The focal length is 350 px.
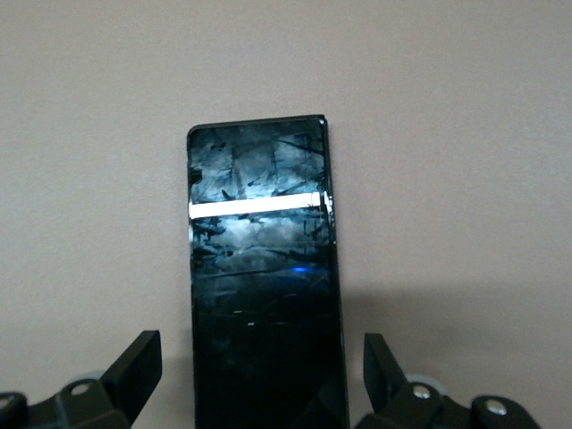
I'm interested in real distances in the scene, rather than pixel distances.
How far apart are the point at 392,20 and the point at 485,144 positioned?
0.277ft

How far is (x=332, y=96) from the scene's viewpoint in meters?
0.186

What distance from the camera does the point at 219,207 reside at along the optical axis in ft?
0.554

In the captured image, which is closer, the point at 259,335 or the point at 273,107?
the point at 259,335

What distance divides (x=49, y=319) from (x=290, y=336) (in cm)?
13.1

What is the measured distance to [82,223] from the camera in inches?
7.36

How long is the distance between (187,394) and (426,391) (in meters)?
0.125

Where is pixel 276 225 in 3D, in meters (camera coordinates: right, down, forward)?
(-0.006, 0.005, 0.166)

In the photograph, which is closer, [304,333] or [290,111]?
[304,333]

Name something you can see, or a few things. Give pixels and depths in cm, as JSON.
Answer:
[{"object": "phone", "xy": [264, 277], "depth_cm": 16.4}]

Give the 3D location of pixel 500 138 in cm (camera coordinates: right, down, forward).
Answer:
(11.1, -4.0, 18.0)

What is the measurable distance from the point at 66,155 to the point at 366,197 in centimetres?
16.7

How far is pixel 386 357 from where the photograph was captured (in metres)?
0.125

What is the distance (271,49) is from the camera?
191mm

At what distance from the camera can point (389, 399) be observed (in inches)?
4.41

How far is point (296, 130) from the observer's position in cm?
17.0

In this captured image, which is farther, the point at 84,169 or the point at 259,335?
the point at 84,169

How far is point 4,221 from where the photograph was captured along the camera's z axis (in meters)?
0.190
